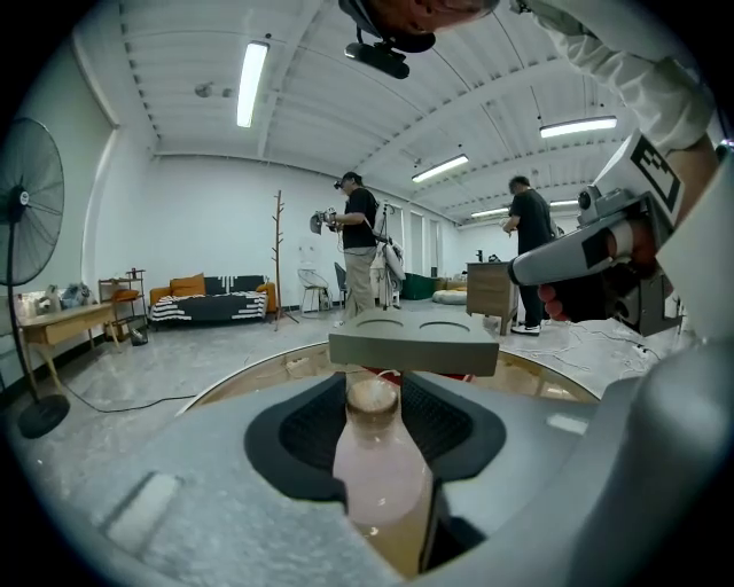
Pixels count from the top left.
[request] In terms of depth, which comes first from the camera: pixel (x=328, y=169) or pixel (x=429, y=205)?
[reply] Pixel (x=328, y=169).
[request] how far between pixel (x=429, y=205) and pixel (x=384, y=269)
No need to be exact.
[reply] 309 cm.
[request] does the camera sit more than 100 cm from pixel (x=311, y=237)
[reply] Yep.
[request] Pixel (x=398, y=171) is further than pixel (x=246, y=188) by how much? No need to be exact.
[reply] 101 cm.
